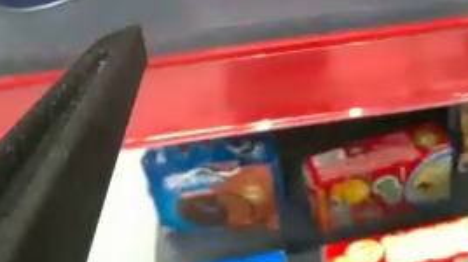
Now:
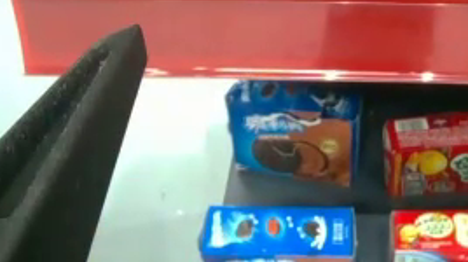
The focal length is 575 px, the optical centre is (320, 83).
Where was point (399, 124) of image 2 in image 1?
[316, 159]
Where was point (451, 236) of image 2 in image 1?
[382, 260]
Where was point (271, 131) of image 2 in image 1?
[192, 188]
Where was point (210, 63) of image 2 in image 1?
hidden
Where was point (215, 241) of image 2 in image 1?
out of view
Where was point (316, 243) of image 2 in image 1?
out of view
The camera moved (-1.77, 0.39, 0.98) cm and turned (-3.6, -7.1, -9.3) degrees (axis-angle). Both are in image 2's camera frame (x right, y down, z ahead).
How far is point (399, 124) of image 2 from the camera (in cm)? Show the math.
Match in image 1: (316, 159)
Lens distortion: small
With the camera's turn undone = (316, 159) rotated by (3.6, 7.1, 9.3) degrees = (378, 127)
Disparity in x = 378 − 399 = -21 px
Pixels from centre = 378 − 320 = 58 px
Depth = (focal length × move right − pixels from centre × move ahead) / disparity = (575 × (-1.77) − 58 × 0.98) / (-21) = (-1017.75 − 56.84) / (-21) = -1074.59 / (-21) = 51.2 cm
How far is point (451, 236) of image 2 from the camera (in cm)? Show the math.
Match in image 1: (382, 260)
Lens distortion: small
With the camera's turn undone = (382, 260) rotated by (3.6, 7.1, 9.3) degrees = (427, 237)
Disparity in x = 427 − 451 = -24 px
Pixels from centre = 427 − 320 = 107 px
Depth = (focal length × move right − pixels from centre × move ahead) / disparity = (575 × (-1.77) − 107 × 0.98) / (-24) = (-1017.75 − 104.86) / (-24) = -1122.61 / (-24) = 46.8 cm
